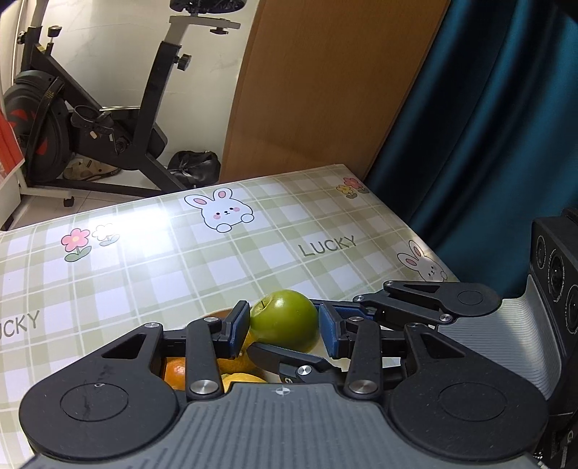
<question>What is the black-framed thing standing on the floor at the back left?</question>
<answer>An exercise bike</answer>
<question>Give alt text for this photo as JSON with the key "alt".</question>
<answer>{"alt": "A black gripper holding a round green fruit above other fruit on a checked tablecloth with rabbits and flowers"}</answer>
<question>Quick one: depth of the deep teal curtain at column 488, row 108? I need it in millimeters.</question>
<answer>approx. 313 mm</answer>
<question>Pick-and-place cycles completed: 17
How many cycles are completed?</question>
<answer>17 cycles</answer>
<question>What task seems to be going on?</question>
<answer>The gripper is picking up or placing a green fruit over a container of fruit.</answer>
